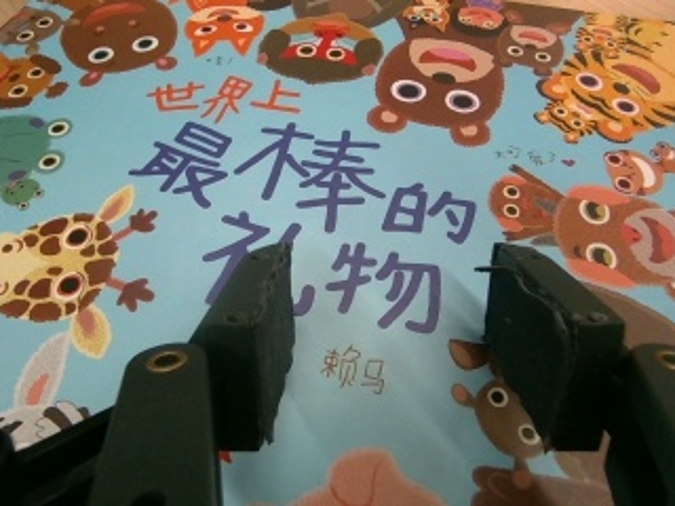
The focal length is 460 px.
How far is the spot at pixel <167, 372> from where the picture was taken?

I'd say 6.2 cm.

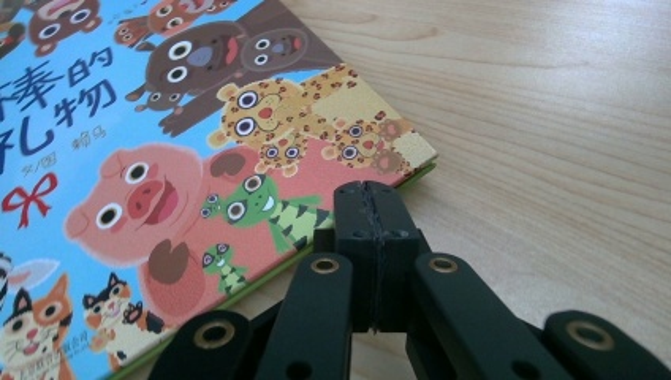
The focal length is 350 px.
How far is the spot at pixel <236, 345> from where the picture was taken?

I'd say 5.1 cm.

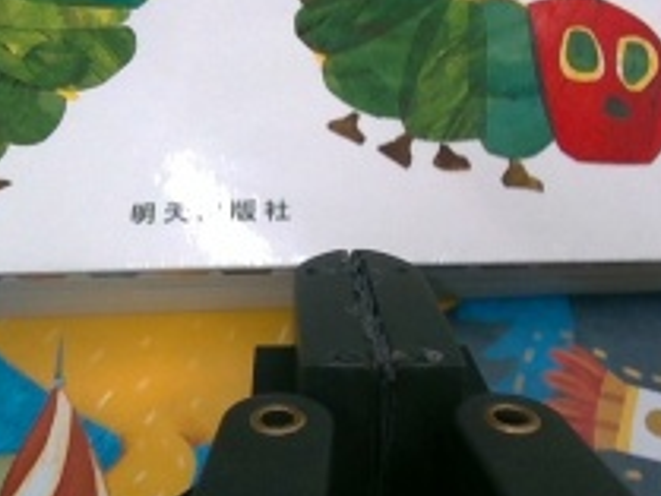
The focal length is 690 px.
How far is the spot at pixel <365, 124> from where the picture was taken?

I'd say 10.8 cm.

